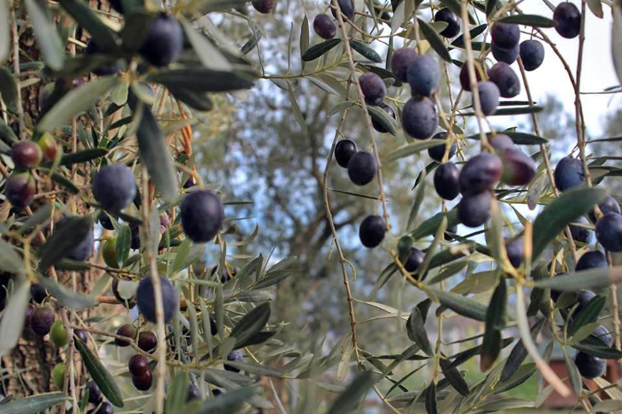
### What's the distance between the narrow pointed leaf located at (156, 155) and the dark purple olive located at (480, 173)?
5.3 in

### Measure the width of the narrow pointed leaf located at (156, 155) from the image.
0.4 in

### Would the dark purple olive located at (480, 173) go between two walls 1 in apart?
Yes

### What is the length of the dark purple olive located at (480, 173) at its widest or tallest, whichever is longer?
0.8 in

